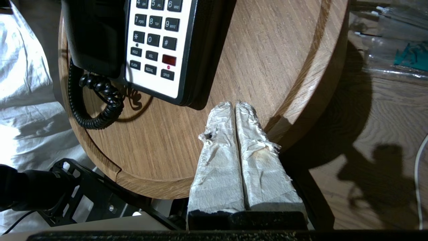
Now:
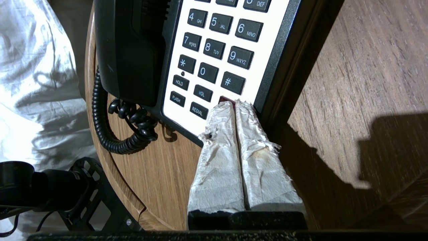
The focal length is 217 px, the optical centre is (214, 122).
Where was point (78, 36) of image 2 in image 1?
[48, 42]
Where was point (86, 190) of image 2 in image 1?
[68, 189]
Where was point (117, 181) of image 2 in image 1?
[95, 155]
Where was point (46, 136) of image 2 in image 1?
[23, 141]
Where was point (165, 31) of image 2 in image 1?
[122, 16]
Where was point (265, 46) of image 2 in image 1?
[184, 14]
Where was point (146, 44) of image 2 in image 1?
[108, 25]
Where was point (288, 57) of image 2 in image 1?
[200, 19]
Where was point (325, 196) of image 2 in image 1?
hidden
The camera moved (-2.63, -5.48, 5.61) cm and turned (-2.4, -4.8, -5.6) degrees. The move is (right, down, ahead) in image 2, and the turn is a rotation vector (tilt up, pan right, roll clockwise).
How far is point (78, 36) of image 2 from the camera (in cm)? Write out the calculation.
Match in image 1: (48, 42)
Lens distortion: small
Corrected for the turn = (48, 42) rotated by (2.4, 4.8, 5.6) degrees = (81, 22)
Parallax in y = 22 - 36 = -14 px
Pixels from centre = 22 - 122 = -100 px
Depth = (focal length * move down - pixels from centre * move ahead) / parallax = (217 * (-5.48) - (-100) * 5.61) / (-14) = (-1189.16 - (-561)) / (-14) = -628.16 / (-14) = 44.9 cm
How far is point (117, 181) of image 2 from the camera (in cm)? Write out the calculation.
Match in image 1: (95, 155)
Lens distortion: small
Corrected for the turn = (95, 155) rotated by (2.4, 4.8, 5.6) degrees = (116, 134)
Parallax in y = 134 - 181 = -47 px
Pixels from centre = 134 - 122 = 12 px
Depth = (focal length * move down - pixels from centre * move ahead) / parallax = (217 * (-5.48) - 12 * 5.61) / (-47) = (-1189.16 - 67.32) / (-47) = -1256.48 / (-47) = 26.7 cm
